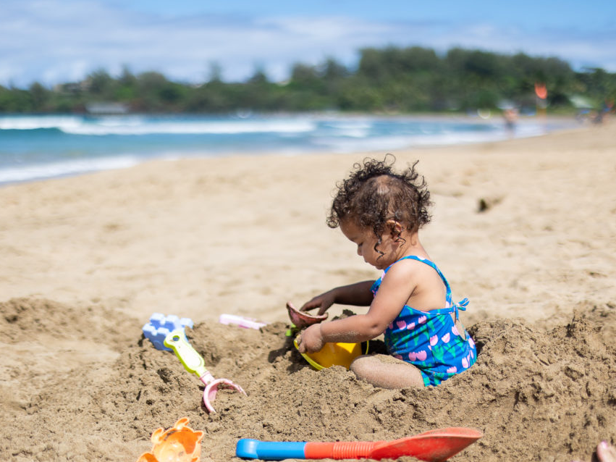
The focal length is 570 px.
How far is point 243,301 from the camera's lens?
12.0 ft

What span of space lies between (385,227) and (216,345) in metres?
1.13

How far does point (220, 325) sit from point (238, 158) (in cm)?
780

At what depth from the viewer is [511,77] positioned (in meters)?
79.4

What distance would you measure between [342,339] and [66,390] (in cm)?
129

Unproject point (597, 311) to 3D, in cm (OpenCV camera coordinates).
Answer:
(150, 42, 292)

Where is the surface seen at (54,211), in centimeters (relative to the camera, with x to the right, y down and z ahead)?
(-278, -21, 624)

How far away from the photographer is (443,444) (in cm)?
186

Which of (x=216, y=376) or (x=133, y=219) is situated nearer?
(x=216, y=376)

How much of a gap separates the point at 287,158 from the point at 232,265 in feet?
20.1

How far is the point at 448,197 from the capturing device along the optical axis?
5.73 m

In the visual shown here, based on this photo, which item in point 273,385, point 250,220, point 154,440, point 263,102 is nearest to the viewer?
point 154,440

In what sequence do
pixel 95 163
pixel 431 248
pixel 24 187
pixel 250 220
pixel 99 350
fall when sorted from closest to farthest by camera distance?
pixel 99 350 < pixel 431 248 < pixel 250 220 < pixel 24 187 < pixel 95 163

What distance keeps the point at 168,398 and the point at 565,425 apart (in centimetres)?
157

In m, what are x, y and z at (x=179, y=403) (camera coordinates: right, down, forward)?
(-0.55, 0.74, 2.43)

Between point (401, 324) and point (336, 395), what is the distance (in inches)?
14.8

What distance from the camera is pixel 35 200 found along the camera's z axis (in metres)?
6.77

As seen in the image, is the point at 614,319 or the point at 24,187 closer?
the point at 614,319

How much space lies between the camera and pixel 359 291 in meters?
2.63

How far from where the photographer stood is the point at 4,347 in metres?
2.93

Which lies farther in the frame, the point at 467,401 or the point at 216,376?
the point at 216,376

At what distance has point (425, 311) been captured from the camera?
7.22 feet

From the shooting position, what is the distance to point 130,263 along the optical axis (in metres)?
4.43
